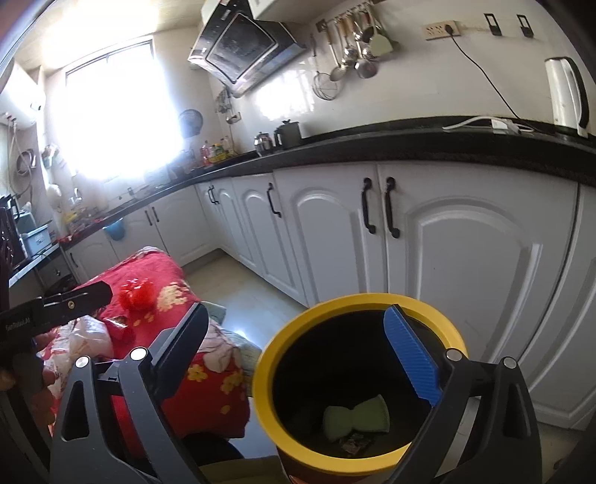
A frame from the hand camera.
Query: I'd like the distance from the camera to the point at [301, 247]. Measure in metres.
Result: 0.781 meters.
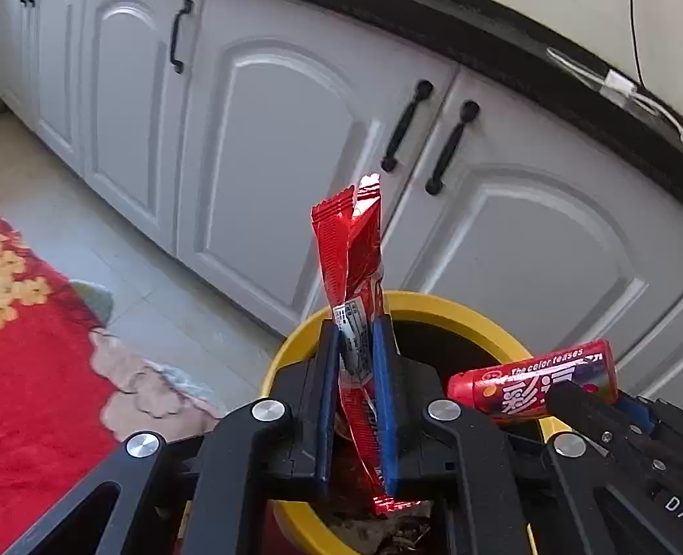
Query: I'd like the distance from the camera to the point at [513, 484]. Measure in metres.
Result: 0.060 meters.
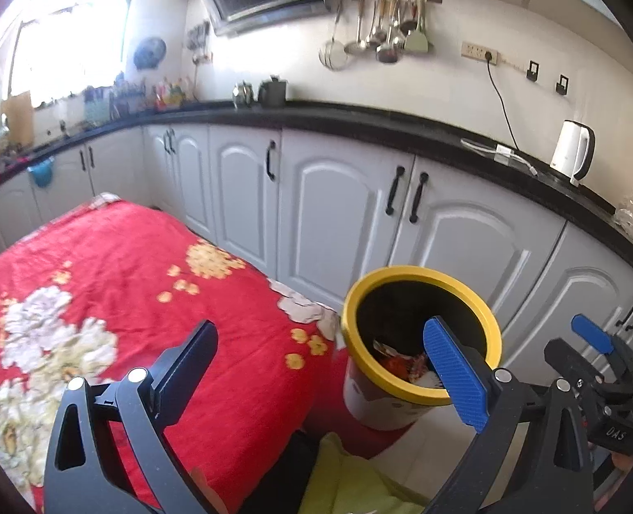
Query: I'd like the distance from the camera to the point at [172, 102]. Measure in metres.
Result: 1.384 meters.
